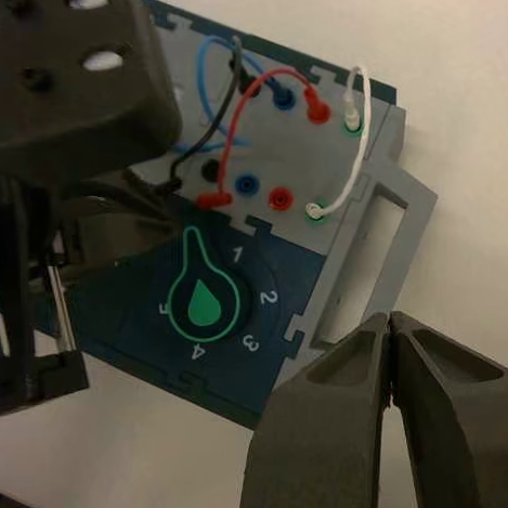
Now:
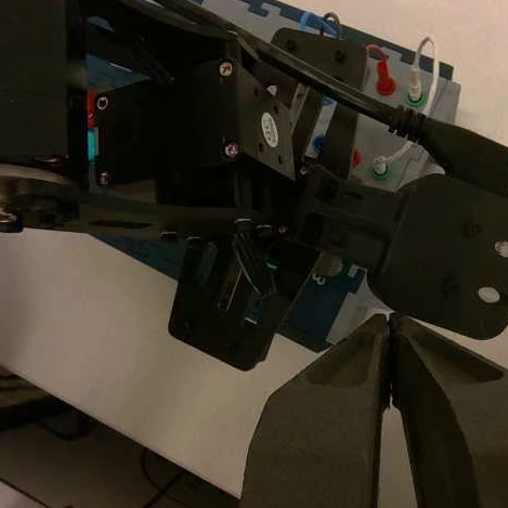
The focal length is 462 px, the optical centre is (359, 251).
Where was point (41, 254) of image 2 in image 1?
out of view
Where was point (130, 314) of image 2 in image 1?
hidden
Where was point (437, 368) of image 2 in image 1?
on the gripper
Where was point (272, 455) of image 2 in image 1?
on the gripper
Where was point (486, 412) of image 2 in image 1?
on the gripper
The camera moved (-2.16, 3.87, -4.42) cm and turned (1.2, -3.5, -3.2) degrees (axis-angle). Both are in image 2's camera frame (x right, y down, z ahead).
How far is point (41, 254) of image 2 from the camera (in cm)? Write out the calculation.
Same point in image 1: out of view, so can't triangulate
Depth ≈ 44.4 cm
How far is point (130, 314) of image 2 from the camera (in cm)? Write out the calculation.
Same point in image 1: hidden, so can't triangulate
Depth ≈ 42.4 cm
